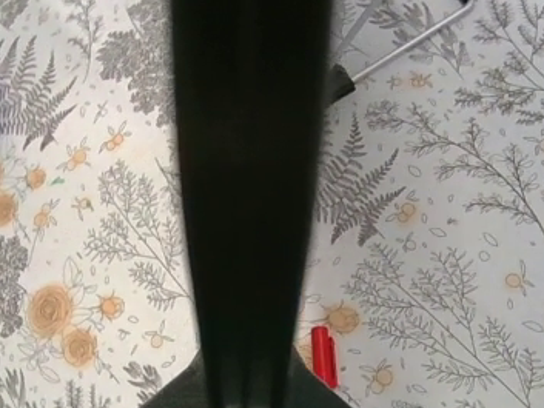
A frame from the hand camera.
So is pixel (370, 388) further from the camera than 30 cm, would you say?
Yes.

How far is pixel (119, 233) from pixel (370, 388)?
22.1 cm.

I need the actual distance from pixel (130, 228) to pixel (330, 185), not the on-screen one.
15.6 cm.

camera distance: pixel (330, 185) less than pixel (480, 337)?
No.

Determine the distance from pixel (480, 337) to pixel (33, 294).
33.0 cm.

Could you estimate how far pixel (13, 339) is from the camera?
45.8 cm.

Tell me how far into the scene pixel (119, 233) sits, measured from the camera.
46.1 cm.

